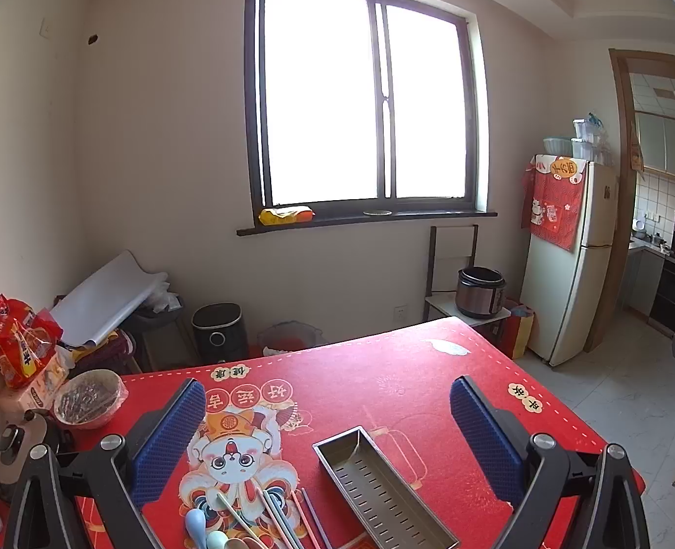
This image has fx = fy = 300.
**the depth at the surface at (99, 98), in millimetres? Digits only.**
885

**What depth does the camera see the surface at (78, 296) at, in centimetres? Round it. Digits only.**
81

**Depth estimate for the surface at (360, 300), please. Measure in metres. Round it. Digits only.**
1.63

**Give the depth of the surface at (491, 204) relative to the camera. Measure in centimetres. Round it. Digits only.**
174

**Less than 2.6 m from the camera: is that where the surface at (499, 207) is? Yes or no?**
yes

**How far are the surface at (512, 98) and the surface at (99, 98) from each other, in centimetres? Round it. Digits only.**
238

